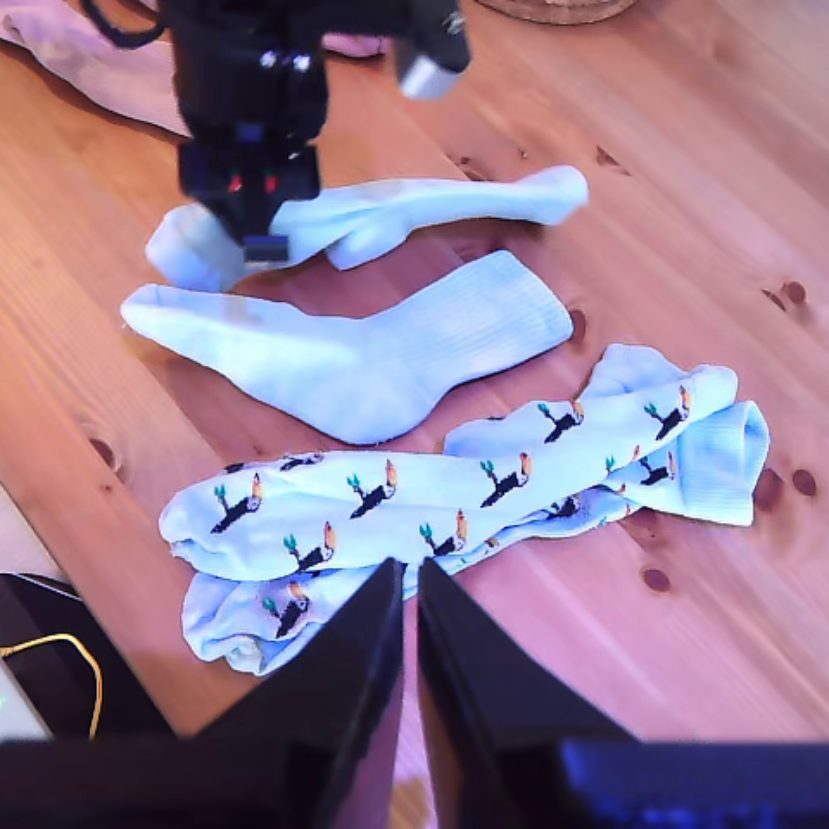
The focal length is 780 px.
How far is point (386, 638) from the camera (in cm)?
10.1
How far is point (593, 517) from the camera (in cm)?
38.8
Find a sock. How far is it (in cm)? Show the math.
Pixel: (368, 379)
Endpoints: (214, 369), (571, 334)
Size in pixels = √((571 − 214)² + (369 − 334)²) = 359 px
Real size ≈ 19.2 cm
Depth = focal length × real size ÷ size in pixels = 780 × 19.2 ÷ 359 = 41.7 cm
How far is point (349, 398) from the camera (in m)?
0.390
